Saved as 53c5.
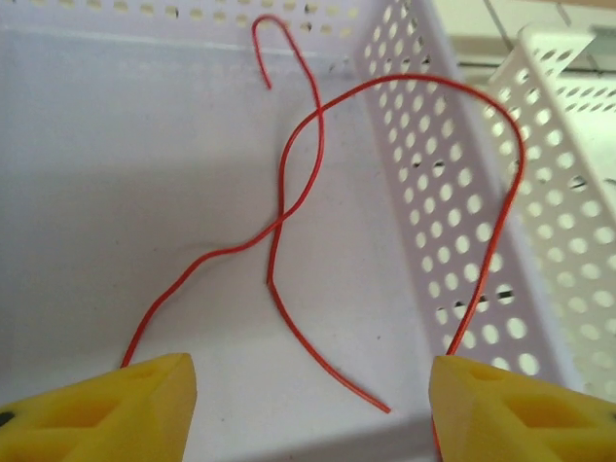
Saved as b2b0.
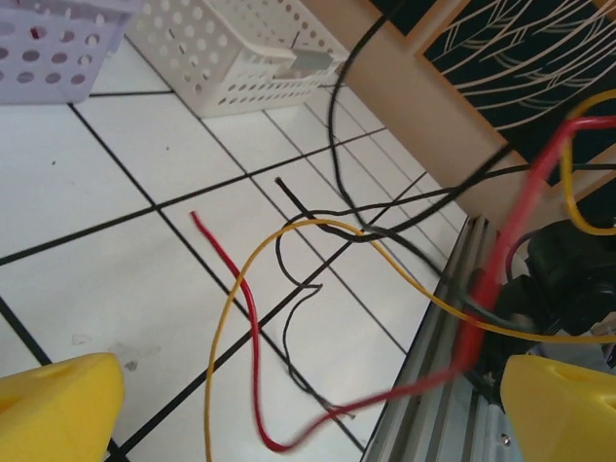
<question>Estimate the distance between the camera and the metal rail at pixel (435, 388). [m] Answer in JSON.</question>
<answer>{"estimate_m": 0.31}</answer>
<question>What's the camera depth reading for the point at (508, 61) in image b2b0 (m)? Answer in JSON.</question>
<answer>{"estimate_m": 0.60}</answer>
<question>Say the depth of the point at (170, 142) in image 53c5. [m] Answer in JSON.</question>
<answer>{"estimate_m": 0.23}</answer>
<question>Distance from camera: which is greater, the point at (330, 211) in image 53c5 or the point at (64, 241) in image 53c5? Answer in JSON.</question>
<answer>{"estimate": "point at (330, 211) in image 53c5"}</answer>
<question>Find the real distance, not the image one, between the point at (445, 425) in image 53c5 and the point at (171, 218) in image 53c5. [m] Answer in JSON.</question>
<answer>{"estimate_m": 0.17}</answer>
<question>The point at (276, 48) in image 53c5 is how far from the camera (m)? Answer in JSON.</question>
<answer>{"estimate_m": 0.27}</answer>
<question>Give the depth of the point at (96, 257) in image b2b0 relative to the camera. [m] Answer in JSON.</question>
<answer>{"estimate_m": 0.20}</answer>
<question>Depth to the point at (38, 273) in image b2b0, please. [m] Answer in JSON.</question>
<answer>{"estimate_m": 0.18}</answer>
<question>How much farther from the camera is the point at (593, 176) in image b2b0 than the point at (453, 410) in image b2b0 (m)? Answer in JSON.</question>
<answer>{"estimate_m": 0.29}</answer>
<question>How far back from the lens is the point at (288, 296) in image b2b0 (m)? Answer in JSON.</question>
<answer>{"estimate_m": 0.27}</answer>
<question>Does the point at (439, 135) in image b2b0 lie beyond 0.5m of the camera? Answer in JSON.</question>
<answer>{"estimate": true}</answer>
